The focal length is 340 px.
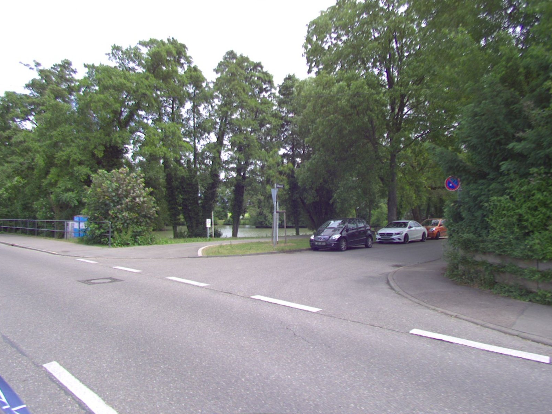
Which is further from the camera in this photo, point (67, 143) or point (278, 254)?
point (67, 143)

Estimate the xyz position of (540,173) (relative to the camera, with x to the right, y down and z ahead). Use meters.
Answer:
(4.64, -0.58, 6.22)

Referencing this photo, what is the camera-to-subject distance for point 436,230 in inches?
974

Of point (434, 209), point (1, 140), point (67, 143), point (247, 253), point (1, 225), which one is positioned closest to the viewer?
point (247, 253)

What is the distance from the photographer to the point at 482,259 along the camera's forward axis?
775 cm

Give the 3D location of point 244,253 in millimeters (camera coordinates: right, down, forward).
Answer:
(-1369, 1957, 14751)

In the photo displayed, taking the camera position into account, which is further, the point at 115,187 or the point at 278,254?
the point at 115,187

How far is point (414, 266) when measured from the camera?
35.3ft

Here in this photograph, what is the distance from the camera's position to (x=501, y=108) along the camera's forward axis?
282 inches

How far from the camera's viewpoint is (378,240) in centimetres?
2125

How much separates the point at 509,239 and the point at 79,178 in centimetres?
2509

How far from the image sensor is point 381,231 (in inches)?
839

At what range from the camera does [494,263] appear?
290 inches

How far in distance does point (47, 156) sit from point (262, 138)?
25.0 metres

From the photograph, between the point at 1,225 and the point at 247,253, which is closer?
the point at 247,253

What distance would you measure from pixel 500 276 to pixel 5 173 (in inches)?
1198

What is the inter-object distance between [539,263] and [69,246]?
61.0 ft

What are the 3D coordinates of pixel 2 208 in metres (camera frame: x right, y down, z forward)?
(-28.37, 0.18, 34.68)

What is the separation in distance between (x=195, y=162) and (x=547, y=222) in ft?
108

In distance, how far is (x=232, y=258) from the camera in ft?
45.1

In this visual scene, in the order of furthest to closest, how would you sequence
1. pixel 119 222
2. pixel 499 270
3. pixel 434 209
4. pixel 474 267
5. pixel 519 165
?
pixel 434 209
pixel 119 222
pixel 474 267
pixel 499 270
pixel 519 165

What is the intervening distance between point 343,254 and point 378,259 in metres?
1.64

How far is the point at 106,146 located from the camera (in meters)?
24.4
